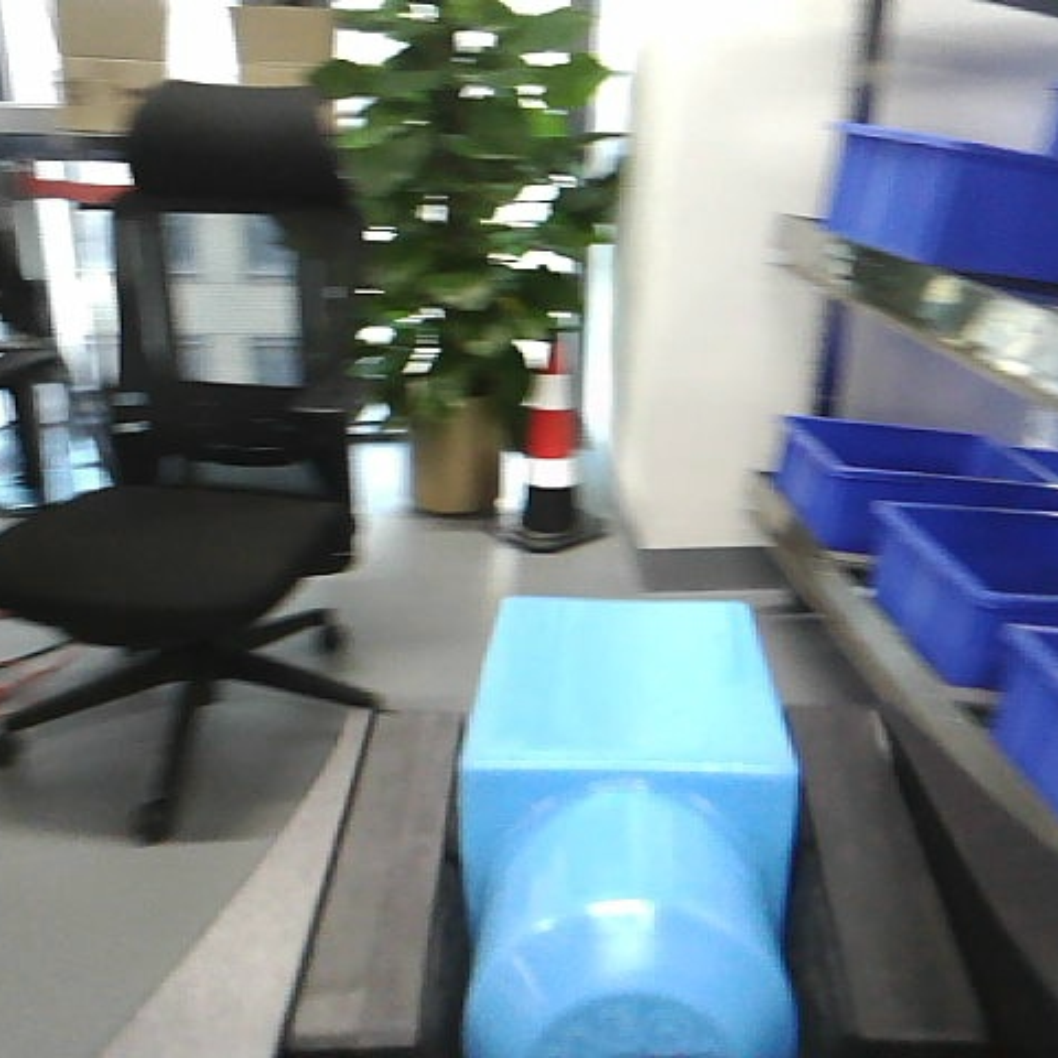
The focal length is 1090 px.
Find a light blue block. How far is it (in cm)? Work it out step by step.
Location: (627, 765)
Edge pixels: (461, 762), (796, 762)
Apparent size = 796 - 461 = 335 px
True size ≈ 2.9 cm
Depth = focal length · true size / apparent size = 1090 · 2.9 / 335 = 9.4 cm
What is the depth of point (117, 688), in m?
2.016
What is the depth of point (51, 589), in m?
1.651
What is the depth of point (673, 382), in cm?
248.8
